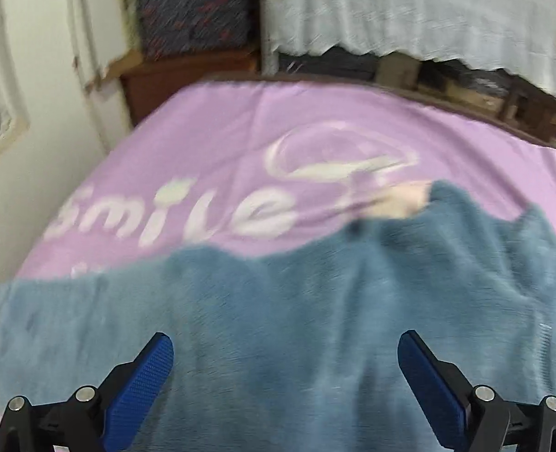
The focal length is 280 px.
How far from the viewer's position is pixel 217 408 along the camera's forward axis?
0.345ft

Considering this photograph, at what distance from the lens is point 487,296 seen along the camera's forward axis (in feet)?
0.421

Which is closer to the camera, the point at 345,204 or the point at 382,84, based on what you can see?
the point at 345,204

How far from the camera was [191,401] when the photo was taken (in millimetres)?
108

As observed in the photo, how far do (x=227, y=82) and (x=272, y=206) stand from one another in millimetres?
349

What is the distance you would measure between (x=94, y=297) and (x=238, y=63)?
1.051m

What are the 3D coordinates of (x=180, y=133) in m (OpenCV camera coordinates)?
(-0.121, -0.117, 0.326)

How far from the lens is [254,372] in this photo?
0.114 metres

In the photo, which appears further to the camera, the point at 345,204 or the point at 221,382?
the point at 345,204

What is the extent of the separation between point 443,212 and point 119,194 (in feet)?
0.907

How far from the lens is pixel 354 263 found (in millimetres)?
159

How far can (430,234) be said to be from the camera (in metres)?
0.157

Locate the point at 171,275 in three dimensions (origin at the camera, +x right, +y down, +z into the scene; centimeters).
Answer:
(-5.9, 2.6, 14.7)

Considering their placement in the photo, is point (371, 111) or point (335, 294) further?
point (371, 111)

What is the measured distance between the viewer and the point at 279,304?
143 millimetres

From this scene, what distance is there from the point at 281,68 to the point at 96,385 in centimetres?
117.8

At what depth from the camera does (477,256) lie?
0.147 metres

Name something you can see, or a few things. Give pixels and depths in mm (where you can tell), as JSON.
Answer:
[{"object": "white wall", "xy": [32, 80]}, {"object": "purple cloth", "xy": [216, 149], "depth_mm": 294}, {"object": "blue fleece jacket", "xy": [331, 333], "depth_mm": 133}]
